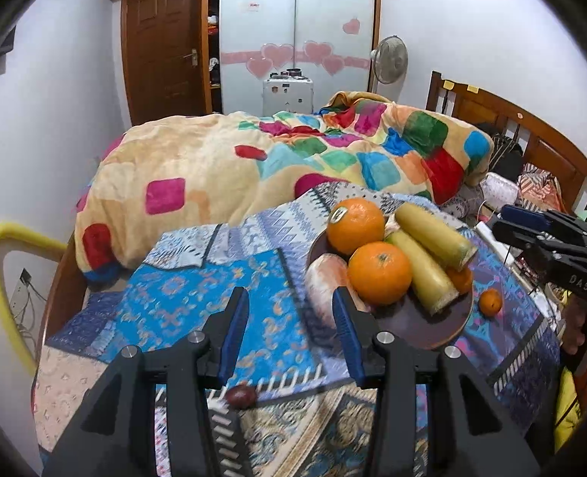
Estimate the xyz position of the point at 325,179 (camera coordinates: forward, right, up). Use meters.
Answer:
(0.430, 0.060, 0.110)

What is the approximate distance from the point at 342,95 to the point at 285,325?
106.1cm

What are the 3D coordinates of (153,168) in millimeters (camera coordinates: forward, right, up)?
(454, -324, 160)

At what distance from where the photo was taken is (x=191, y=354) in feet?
0.222

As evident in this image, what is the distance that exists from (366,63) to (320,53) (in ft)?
1.554

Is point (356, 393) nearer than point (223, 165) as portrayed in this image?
Yes

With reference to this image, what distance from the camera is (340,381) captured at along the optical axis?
166mm

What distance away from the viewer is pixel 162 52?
57.95 inches

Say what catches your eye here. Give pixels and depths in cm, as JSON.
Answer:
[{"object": "blue patterned cloth", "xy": [185, 304], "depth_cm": 21.8}, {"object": "round dark brown plate", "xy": [424, 323], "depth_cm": 19.4}, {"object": "peeled pink pomelo segment", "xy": [323, 281], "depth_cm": 18.7}]

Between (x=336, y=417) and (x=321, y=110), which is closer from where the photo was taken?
(x=336, y=417)

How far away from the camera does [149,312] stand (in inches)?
8.20

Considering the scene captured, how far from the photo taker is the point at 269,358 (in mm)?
183

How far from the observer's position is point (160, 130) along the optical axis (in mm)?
543

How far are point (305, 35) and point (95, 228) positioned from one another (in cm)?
200.7

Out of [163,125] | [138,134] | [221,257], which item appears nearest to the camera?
[221,257]

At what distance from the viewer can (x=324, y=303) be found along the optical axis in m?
0.173

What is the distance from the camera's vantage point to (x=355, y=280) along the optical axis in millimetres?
203

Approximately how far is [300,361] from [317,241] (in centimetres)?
13.5
